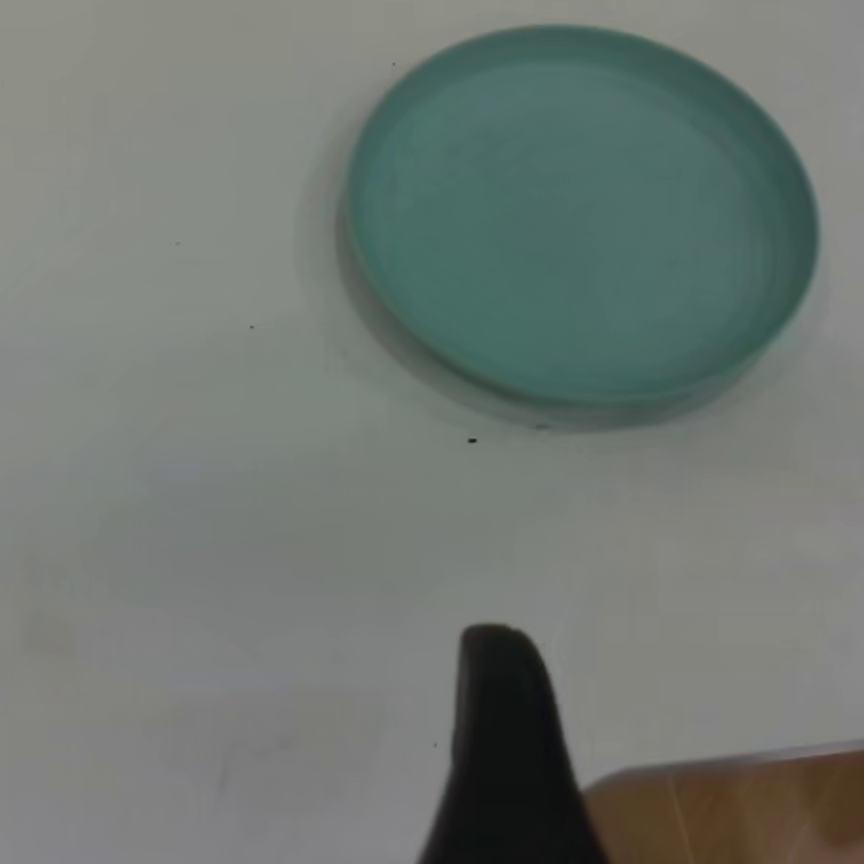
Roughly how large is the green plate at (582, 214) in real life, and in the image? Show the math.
True size ~ 20.3 cm
Edges: (348, 215), (815, 215)
Size in pixels = 815 - 348 = 467 px
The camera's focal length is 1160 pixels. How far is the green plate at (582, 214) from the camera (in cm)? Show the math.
Depth = focal length * true size / size in pixels = 1160 * 20.3 / 467 = 50.4 cm
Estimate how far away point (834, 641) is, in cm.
43.5
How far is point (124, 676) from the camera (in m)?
0.422
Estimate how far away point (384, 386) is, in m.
0.480
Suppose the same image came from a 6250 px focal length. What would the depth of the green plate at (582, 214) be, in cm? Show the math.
Depth = focal length * true size / size in pixels = 6250 * 20.3 / 467 = 271.7 cm
